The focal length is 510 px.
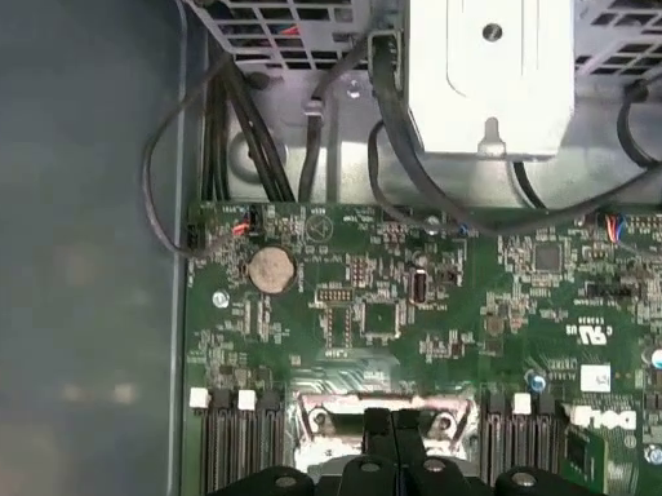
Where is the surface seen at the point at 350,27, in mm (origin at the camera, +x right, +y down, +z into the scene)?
(7, -82, 187)

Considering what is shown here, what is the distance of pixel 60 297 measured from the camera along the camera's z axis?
0.15 metres

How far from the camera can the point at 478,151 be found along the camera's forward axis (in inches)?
5.75

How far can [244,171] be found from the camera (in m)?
0.25

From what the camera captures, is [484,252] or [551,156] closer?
[551,156]

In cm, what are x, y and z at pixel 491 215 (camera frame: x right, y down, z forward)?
(7.1, -1.5, 22.4)

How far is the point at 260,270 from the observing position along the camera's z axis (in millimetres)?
228

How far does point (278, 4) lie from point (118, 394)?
146 mm

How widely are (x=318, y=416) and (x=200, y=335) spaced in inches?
2.53

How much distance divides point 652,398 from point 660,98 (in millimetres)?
139

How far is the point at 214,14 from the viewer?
181 millimetres

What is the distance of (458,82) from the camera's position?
14.5 cm

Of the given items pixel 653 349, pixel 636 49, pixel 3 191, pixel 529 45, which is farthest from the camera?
pixel 653 349

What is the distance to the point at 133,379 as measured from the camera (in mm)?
196

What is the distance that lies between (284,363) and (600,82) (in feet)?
0.65

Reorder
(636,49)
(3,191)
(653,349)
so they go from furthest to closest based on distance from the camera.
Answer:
1. (653,349)
2. (636,49)
3. (3,191)

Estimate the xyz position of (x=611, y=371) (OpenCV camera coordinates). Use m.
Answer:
(0.124, 0.055, 0.221)

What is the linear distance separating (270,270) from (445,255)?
0.08 metres

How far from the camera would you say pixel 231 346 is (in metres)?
0.24

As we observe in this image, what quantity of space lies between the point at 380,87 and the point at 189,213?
11.5 cm

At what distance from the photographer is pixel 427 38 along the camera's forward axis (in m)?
0.15

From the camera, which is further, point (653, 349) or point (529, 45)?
point (653, 349)

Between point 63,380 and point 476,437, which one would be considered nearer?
point 63,380
